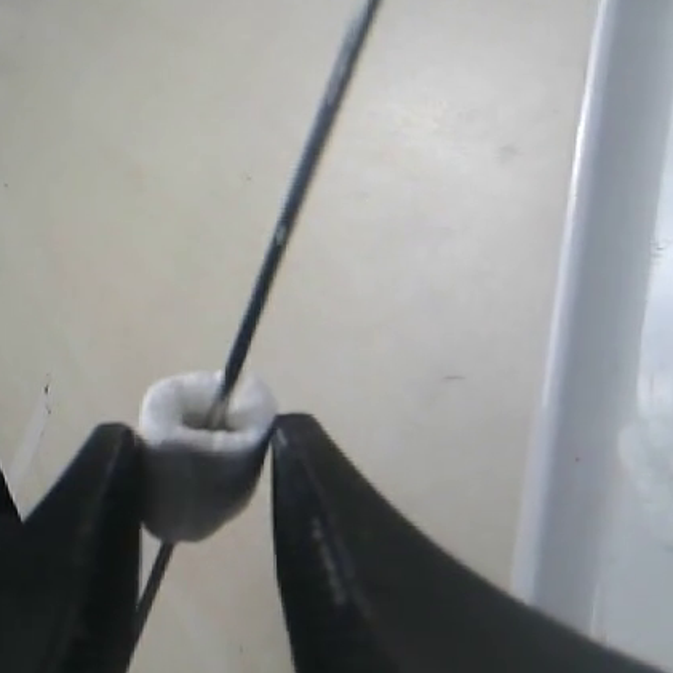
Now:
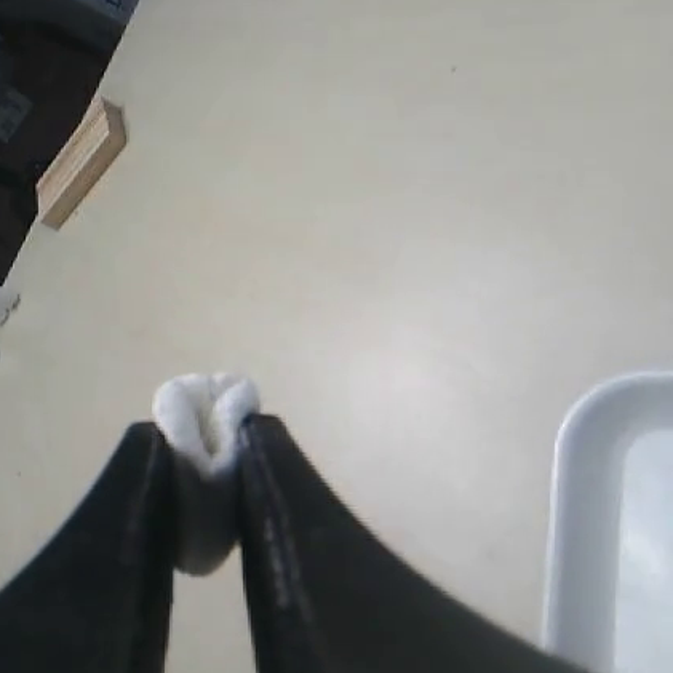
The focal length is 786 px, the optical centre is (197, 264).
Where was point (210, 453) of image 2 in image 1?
moved
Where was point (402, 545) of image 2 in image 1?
[394, 165]
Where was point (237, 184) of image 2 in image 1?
out of view
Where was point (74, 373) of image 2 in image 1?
[49, 72]
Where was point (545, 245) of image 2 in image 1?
out of view
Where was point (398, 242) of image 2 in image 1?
out of view
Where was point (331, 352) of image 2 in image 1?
out of view
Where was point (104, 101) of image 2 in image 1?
out of view
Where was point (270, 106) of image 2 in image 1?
out of view
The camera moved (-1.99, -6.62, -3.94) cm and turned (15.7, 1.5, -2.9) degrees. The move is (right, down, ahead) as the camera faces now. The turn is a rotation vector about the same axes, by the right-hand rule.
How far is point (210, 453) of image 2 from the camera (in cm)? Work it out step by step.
Match in image 1: it moved, so can't triangulate
Depth ≈ 11.0 cm
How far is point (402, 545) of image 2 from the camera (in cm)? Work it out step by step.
Match in image 1: (394, 165)
Lens distortion: small
Corrected for the turn = (394, 165) rotated by (-15.7, -1.5, 2.9) degrees = (372, 391)
Parallax in y = 391 − 545 = -154 px
Pixels from centre = 391 − 264 = 127 px
Depth = (focal length × move down − pixels from centre × move ahead) / parallax = (786 × (-6.62) − 127 × (-3.94)) / (-154) = (-5203.32 − (-500.38)) / (-154) = -4702.94 / (-154) = 30.5 cm
